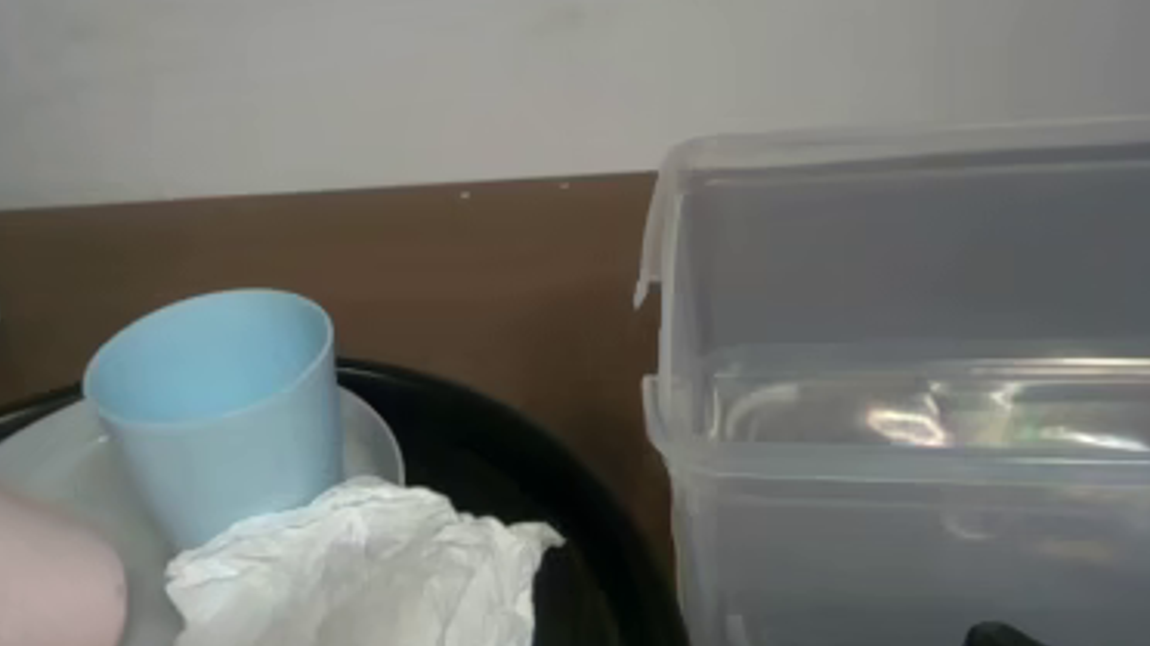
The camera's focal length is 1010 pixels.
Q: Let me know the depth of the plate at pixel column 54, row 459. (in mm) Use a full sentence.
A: Looking through the camera, the plate at pixel column 54, row 459 is about 407 mm away.
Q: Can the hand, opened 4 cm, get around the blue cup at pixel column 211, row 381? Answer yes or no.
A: no
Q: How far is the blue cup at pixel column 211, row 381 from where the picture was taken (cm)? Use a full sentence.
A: The blue cup at pixel column 211, row 381 has a depth from the camera of 34.6 cm.
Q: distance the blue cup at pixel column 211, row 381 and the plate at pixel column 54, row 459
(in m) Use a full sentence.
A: The direct distance between the blue cup at pixel column 211, row 381 and the plate at pixel column 54, row 459 works out to 0.107 m.
